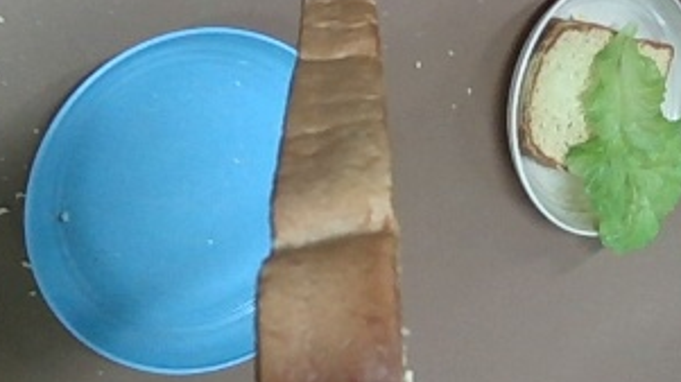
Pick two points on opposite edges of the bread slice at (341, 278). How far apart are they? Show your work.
Physical size ~ 1.9 cm
Endpoints: (260, 283), (398, 275)
Size in pixels = sqrt((398 - 260)**2 + (283 - 275)**2) = 138 px
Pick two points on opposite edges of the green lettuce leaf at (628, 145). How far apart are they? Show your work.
Physical size ~ 13.5 cm
Endpoints: (591, 63), (662, 220)
Size in pixels = sqrt((662 - 591)**2 + (220 - 63)**2) = 172 px
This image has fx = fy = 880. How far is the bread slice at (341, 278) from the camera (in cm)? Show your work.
Depth = focal length * physical size / size in pixels = 880 * 1.9 / 138 = 12.1 cm
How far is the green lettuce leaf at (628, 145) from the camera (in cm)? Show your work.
Depth = focal length * physical size / size in pixels = 880 * 13.5 / 172 = 69.1 cm
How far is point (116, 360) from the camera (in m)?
0.475
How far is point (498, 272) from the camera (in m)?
0.649
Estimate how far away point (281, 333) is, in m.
0.114
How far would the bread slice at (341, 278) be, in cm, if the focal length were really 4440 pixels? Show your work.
Depth = focal length * physical size / size in pixels = 4440 * 1.9 / 138 = 61.1 cm
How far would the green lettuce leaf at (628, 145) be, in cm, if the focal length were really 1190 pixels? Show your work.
Depth = focal length * physical size / size in pixels = 1190 * 13.5 / 172 = 93.4 cm
